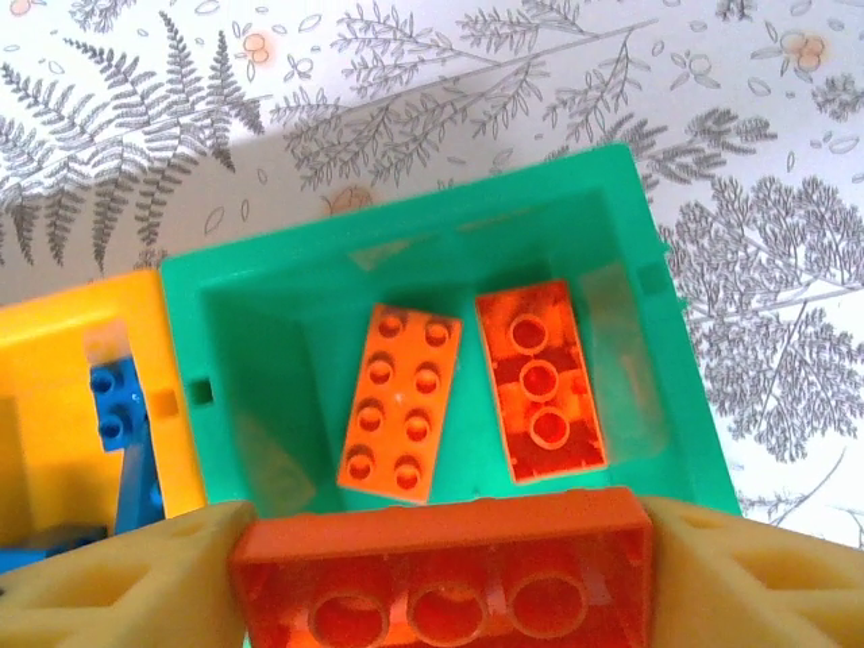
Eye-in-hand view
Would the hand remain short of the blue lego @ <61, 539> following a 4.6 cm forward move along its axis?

Yes

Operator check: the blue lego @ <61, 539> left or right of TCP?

Left

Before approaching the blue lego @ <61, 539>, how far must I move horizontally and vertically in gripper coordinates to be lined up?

13.2 cm left / 7.4 cm down

